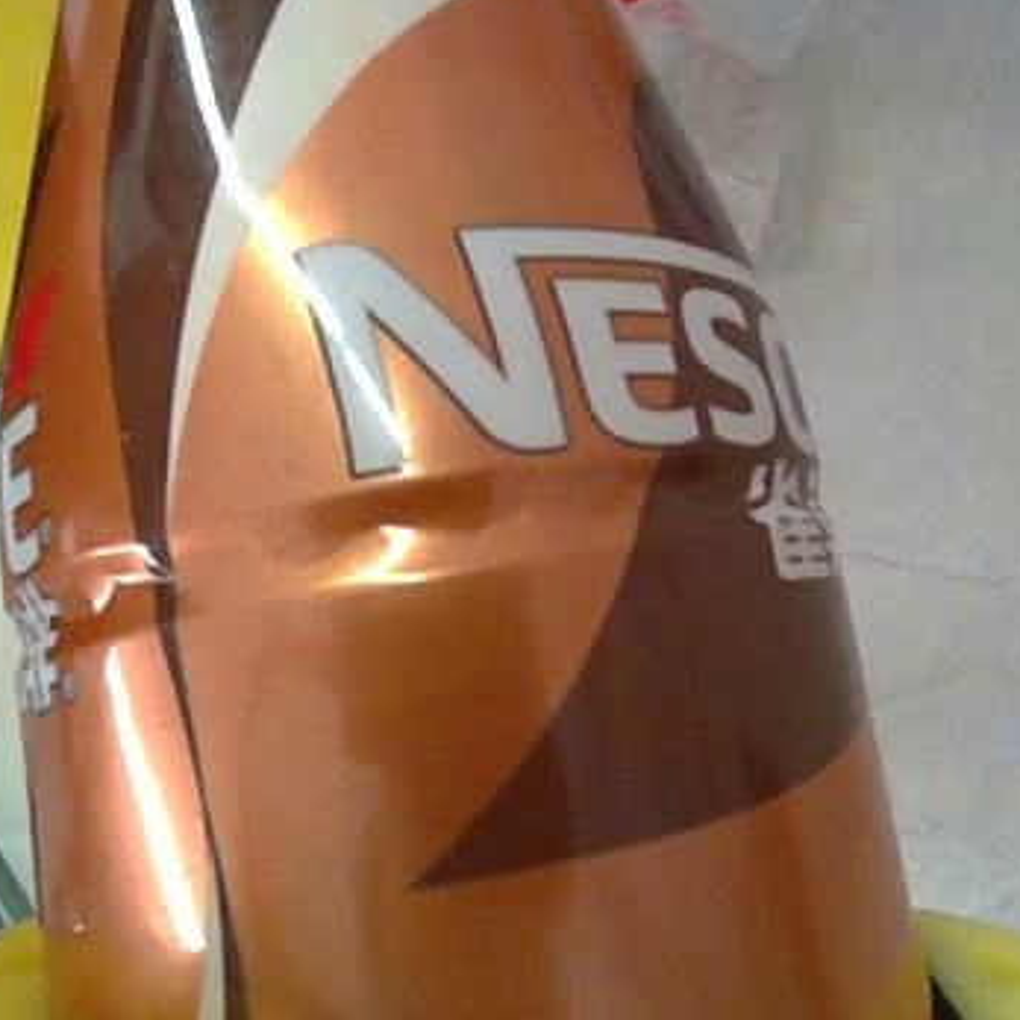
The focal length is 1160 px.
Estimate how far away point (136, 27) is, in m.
0.065
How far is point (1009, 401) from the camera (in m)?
0.246
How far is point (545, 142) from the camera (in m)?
0.065
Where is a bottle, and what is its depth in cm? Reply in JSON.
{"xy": [471, 889], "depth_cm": 5.6}
